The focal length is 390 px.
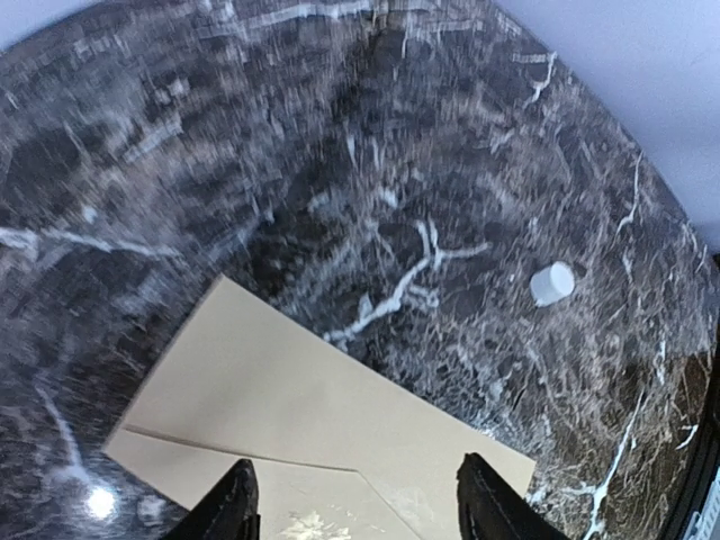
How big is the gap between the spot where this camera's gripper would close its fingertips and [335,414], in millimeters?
95

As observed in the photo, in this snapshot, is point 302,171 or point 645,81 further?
point 645,81

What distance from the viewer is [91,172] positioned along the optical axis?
0.192 meters

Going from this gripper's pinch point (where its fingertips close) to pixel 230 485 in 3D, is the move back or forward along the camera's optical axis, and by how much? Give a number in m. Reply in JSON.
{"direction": "back", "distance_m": 0.019}

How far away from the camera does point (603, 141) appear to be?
1.195 ft

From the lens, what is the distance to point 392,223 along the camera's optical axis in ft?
0.775

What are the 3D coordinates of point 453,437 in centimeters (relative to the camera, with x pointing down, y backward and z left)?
(9.2, -19.8, -5.8)

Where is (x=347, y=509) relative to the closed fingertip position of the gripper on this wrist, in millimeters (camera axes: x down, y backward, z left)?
(64, -76, 4)

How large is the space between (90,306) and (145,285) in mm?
33

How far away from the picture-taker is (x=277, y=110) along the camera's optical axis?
9.59 inches

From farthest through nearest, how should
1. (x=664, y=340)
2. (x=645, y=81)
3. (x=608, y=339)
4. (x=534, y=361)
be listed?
(x=645, y=81) → (x=664, y=340) → (x=608, y=339) → (x=534, y=361)

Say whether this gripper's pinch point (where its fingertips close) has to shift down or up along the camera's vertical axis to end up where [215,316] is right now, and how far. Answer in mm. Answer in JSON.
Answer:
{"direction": "up", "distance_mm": 31}

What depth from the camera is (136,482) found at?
147 millimetres

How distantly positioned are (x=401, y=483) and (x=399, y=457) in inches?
0.56

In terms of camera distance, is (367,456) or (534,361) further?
(534,361)

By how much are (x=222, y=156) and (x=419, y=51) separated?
8.54 inches

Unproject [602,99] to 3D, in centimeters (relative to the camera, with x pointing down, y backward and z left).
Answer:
(-23.2, -41.0, -34.1)

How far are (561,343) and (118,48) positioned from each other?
0.398m

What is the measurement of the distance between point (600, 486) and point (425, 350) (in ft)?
0.593

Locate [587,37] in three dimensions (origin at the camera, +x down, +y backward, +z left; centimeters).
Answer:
(-32.8, -40.2, -33.4)

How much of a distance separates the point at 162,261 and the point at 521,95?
1.172 ft

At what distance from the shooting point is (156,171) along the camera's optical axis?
0.672 ft

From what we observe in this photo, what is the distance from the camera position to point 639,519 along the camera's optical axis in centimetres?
21.1

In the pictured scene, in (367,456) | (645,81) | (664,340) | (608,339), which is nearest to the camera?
(367,456)

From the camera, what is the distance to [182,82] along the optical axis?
23.2 centimetres

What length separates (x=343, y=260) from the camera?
0.716 feet
